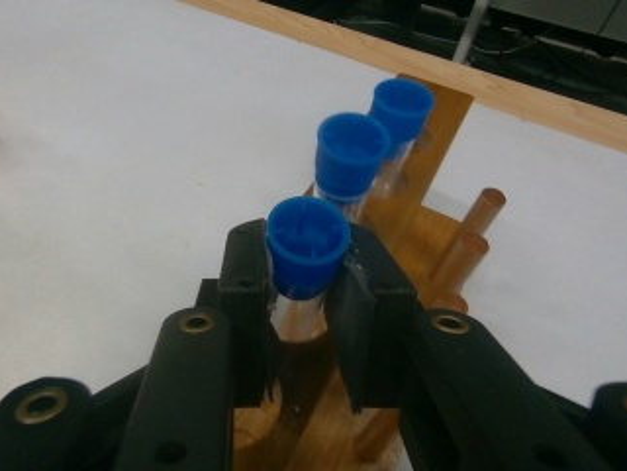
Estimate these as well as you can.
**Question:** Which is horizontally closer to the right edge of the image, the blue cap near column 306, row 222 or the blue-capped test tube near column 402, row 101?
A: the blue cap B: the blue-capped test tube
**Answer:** B: the blue-capped test tube

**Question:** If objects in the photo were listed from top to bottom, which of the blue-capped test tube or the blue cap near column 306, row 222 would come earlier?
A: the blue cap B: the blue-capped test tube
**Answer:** B: the blue-capped test tube

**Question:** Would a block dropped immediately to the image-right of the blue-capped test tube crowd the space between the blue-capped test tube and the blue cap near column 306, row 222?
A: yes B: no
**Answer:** B: no

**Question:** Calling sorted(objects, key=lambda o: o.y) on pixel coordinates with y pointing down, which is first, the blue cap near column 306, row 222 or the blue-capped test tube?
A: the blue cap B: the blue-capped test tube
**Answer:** B: the blue-capped test tube

